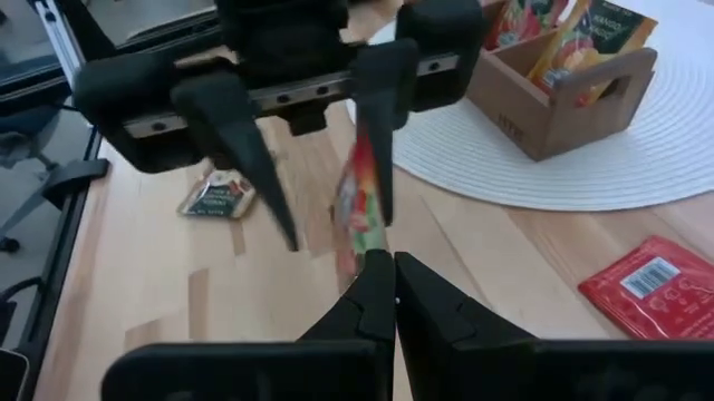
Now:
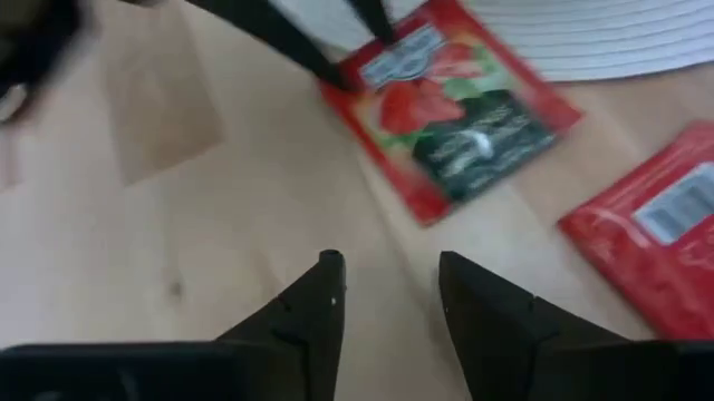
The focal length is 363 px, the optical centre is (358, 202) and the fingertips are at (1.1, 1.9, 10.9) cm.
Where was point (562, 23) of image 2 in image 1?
[567, 179]
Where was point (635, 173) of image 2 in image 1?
[619, 261]
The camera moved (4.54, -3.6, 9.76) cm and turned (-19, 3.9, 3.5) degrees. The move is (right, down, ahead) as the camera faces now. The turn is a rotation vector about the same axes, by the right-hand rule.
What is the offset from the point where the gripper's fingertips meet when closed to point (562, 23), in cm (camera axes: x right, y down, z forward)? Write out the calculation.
Same point in image 1: (567, 179)
Lens distortion: small
With the camera's turn undone = (567, 179) rotated by (19, -3.9, -3.5) degrees = (546, 41)
Parallax in y = 41 − 23 = 18 px
Pixels from centre = 41 − 202 = -161 px
Depth = (focal length × move down − pixels from centre × move ahead) ÷ parallax = (363 × (-3.6) − (-161) × 9.76) ÷ 18 = (-1306.8 − (-1571.36)) ÷ 18 = 264.56 ÷ 18 = 14.7 cm
Right of the camera = (x − centre x) × depth ÷ focal length = (562 − 358) × 14.7 ÷ 363 = 8.3 cm
Down from the camera = (y − centre y) × depth ÷ focal length = (23 − 202) × 14.7 ÷ 363 = -7.2 cm
Offset = (right, down, depth) − fingertips = (8.3, -7.2, 14.7) − (1.1, 1.9, 10.9) = (7.2, -9.1, 3.8) cm
Would closing now pinch that exact spot? no
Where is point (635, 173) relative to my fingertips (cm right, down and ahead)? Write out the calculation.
Same point in image 1: (619, 261)
Lens distortion: small
With the camera's turn undone = (619, 261) rotated by (19, -3.9, -3.5) degrees = (585, 125)
Parallax in x = 585 − 635 = -50 px
Pixels from centre = 585 − 358 = 227 px
Depth = (focal length × move right − pixels from centre × move ahead) ÷ parallax = (363 × 4.54 − 227 × 9.76) ÷ (-50) = (1648.02 − 2215.52) ÷ (-50) = -567.5 ÷ (-50) = 11.3 cm
Right of the camera = (x − centre x) × depth ÷ focal length = (635 − 358) × 11.3 ÷ 363 = 8.6 cm
Down from the camera = (y − centre y) × depth ÷ focal length = (173 − 202) × 11.3 ÷ 363 = -0.9 cm
Offset = (right, down, depth) − fingertips = (8.6, -0.9, 11.3) − (1.1, 1.9, 10.9) = (7.5, -2.8, 0.4) cm
Would closing now pinch that exact spot? no
